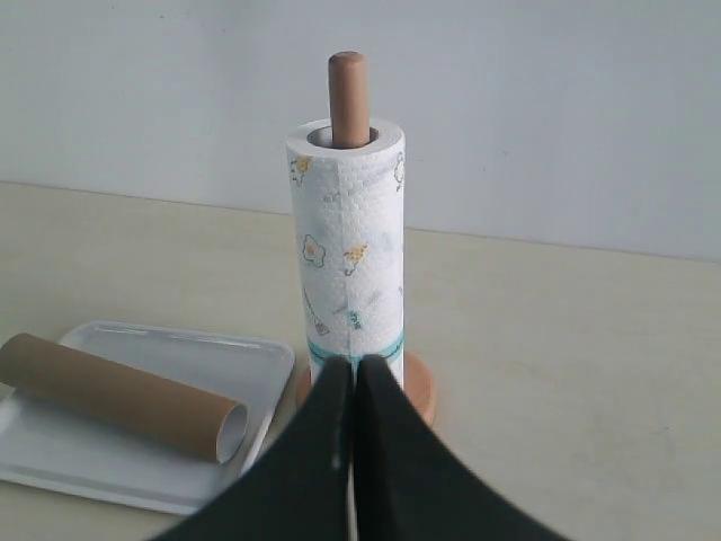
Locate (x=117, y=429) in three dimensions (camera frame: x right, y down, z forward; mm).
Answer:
(-219, 166, 509)

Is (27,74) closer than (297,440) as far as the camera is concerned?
No

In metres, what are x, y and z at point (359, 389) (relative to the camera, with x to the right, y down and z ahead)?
(0.000, 0.026, 0.101)

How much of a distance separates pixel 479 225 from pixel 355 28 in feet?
0.982

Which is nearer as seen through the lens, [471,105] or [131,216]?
[471,105]

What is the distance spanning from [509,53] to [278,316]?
39.4 centimetres

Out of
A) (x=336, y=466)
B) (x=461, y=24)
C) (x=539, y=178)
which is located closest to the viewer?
(x=336, y=466)

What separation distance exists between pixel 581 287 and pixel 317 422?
2.060 ft

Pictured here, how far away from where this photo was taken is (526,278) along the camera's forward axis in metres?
0.676

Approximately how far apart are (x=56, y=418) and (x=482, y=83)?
22.30 inches

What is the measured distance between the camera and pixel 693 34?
56.0 cm

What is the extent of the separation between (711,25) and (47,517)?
74.1 centimetres

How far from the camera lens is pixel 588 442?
0.474 metres

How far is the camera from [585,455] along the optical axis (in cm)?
46.3

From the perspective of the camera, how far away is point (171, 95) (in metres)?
0.794

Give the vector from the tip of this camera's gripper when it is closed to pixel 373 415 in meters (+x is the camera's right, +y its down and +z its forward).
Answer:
(0.003, -0.004, -0.029)

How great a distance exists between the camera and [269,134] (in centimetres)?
77.8

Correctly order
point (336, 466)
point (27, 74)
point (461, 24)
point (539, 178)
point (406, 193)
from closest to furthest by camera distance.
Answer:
1. point (336, 466)
2. point (461, 24)
3. point (539, 178)
4. point (406, 193)
5. point (27, 74)

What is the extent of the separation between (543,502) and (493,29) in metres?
0.472

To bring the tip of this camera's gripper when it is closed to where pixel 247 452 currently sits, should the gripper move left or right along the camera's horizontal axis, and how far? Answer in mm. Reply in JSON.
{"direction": "left", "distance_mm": 94}

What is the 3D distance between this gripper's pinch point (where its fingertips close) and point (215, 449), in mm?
376

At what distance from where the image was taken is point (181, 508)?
0.438 m

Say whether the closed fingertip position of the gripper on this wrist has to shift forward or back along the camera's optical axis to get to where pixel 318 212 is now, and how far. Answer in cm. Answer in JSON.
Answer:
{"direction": "forward", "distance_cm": 25.3}

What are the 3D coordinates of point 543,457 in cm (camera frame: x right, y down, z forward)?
(15.3, 17.4, 46.4)

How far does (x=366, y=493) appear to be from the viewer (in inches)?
3.47

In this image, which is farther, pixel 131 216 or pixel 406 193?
pixel 131 216

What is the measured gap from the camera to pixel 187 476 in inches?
18.30
